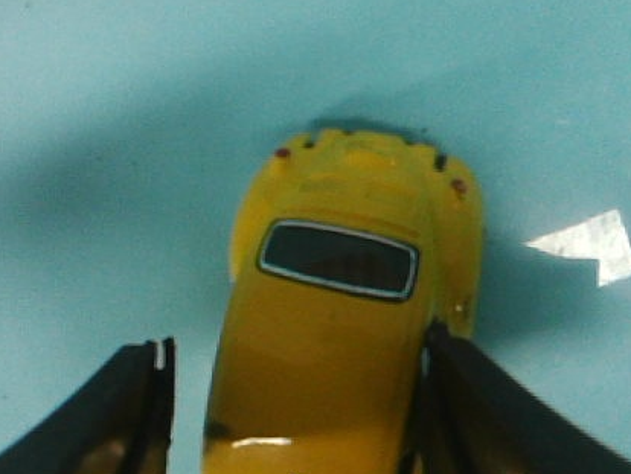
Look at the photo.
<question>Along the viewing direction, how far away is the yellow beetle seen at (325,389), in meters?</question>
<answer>The depth is 0.122 meters.</answer>
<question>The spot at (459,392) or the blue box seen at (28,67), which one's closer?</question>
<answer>Pretty sure it's the spot at (459,392).</answer>
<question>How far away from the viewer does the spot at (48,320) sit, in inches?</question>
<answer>Maybe 6.7 inches.</answer>
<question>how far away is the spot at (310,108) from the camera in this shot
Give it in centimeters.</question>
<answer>About 15.6 centimeters from the camera.</answer>
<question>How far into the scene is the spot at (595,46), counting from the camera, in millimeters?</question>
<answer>I'd say 149 millimeters.</answer>
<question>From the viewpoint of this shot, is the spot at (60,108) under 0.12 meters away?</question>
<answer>No</answer>
